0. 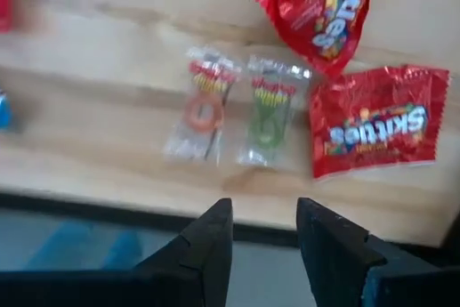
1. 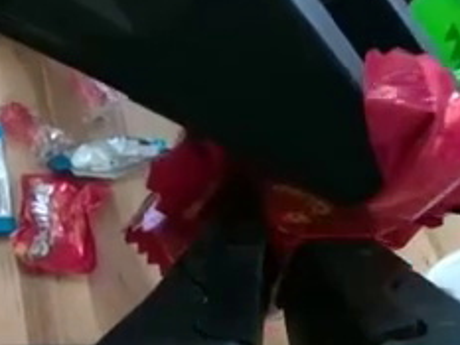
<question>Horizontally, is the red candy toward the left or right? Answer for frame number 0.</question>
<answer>right</answer>
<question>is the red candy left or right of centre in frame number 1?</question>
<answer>left</answer>
